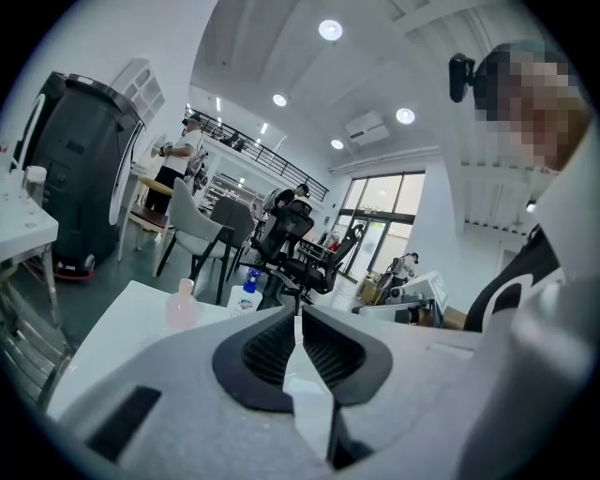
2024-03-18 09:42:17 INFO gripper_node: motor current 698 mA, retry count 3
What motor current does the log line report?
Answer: The log line reports a motor current of 698 mA.
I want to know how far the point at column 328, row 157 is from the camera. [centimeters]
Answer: The point at column 328, row 157 appears at a camera distance of 674 cm.
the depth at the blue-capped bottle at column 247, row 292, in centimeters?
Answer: The scene depth at the blue-capped bottle at column 247, row 292 is 31 cm.
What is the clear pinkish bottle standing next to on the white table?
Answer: A bottle with a blue top
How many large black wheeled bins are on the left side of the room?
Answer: There is one large black bin.
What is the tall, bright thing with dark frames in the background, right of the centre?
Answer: It is a large set of glass windows.
